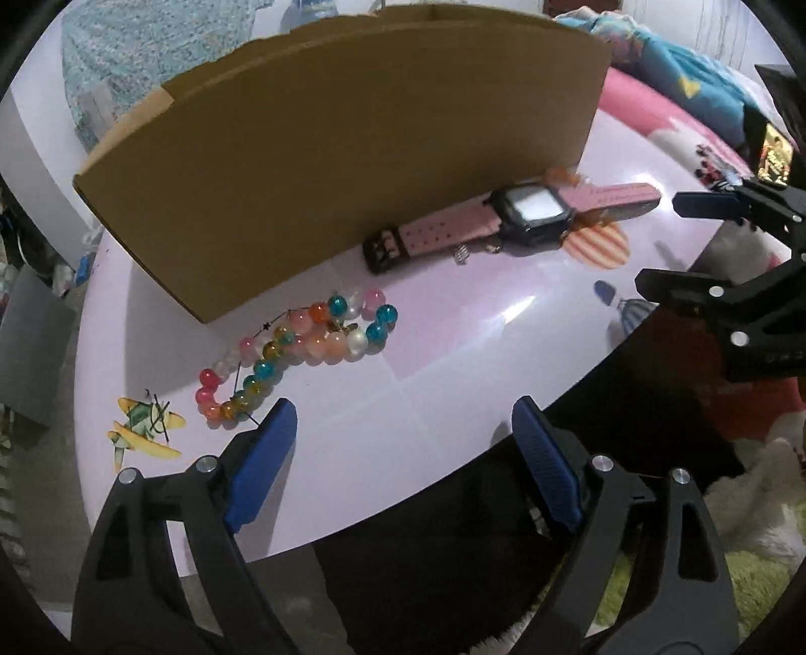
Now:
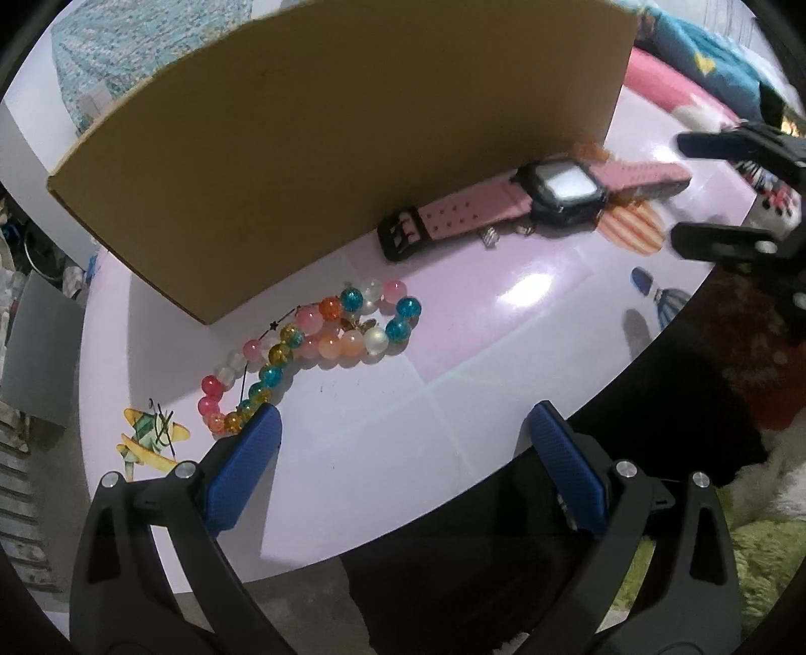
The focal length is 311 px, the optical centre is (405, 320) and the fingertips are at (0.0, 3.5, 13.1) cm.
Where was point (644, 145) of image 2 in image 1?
[616, 168]
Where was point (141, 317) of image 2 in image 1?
[140, 314]
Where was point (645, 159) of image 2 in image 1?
[615, 182]
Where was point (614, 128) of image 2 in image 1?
[587, 154]
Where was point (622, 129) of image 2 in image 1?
[596, 153]
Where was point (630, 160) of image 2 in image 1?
[600, 183]
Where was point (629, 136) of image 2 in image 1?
[603, 160]
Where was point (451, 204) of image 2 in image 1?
[428, 224]
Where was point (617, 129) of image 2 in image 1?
[591, 154]
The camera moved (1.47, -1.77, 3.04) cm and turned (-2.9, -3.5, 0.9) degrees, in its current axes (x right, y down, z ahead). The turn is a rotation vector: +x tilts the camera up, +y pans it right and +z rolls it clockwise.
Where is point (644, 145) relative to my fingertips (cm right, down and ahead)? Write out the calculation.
In image 1: (616, 168)
Lens distortion: too large to triangulate
Estimated depth ≈ 15.1 cm
Right of the camera ≈ 17.8 cm
Down from the camera ≈ -13.1 cm
Offset = (right, down, depth) - fingertips = (17.8, -13.1, 15.1) - (0.0, 3.5, 13.1) = (17.8, -16.6, 2.0) cm
If I closed now, would that point be between the fingertips? no
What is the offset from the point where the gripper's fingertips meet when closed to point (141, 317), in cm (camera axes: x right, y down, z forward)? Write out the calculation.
In image 1: (140, 314)
Lens distortion: too large to triangulate
Estimated depth ≈ 14.1 cm
Right of the camera ≈ -16.4 cm
Down from the camera ≈ -0.2 cm
Offset = (right, down, depth) - fingertips = (-16.4, -0.2, 14.1) - (0.0, 3.5, 13.1) = (-16.4, -3.7, 1.0) cm
If I closed now, would that point be between the fingertips? no
